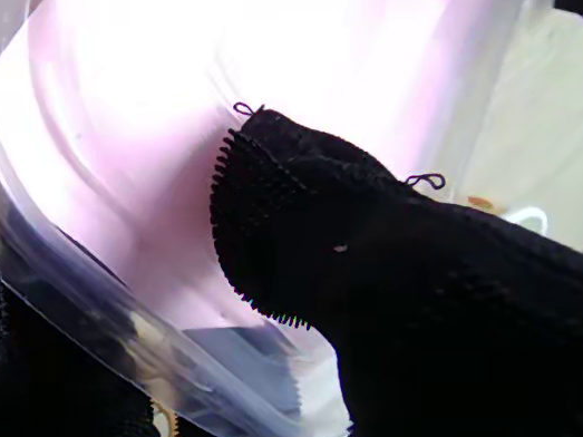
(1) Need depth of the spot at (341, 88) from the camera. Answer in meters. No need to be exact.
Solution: The camera is separated from the spot at (341, 88) by 0.19 m.
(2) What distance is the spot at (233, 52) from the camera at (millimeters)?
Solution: The distance from the camera to the spot at (233, 52) is 155 mm.
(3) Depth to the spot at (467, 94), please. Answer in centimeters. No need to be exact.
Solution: The spot at (467, 94) has a depth from the camera of 25 cm.
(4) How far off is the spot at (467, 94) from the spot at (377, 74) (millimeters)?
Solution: The Euclidean distance from the spot at (377, 74) to the spot at (467, 94) measures 64 mm.
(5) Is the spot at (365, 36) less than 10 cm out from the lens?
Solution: no
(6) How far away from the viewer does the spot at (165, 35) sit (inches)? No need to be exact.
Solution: The distance between the lens and the spot at (165, 35) is 5 in.
